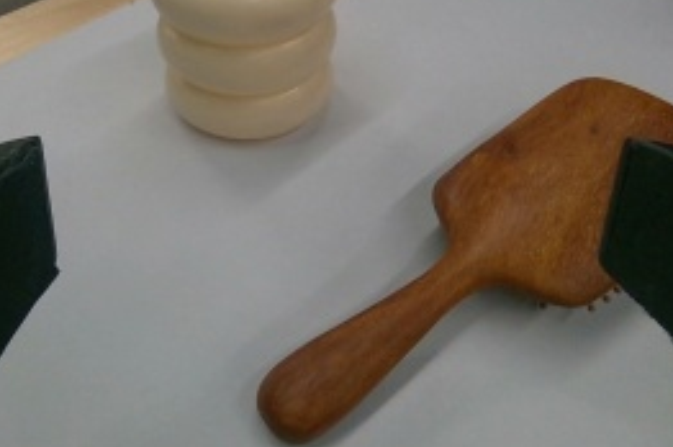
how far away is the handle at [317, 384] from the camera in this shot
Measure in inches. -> 8.3 inches.
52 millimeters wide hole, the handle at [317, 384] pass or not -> Yes.
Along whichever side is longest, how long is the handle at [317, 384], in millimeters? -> 100 millimeters.
